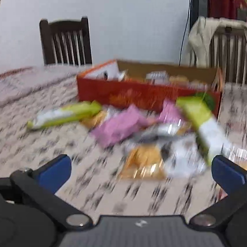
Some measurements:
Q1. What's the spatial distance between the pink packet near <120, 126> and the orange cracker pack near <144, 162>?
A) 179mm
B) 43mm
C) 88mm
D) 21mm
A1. C

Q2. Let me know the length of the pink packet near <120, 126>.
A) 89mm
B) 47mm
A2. A

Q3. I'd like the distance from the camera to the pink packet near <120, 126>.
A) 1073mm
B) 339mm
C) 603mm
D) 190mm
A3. B

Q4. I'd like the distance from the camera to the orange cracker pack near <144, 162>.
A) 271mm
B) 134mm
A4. A

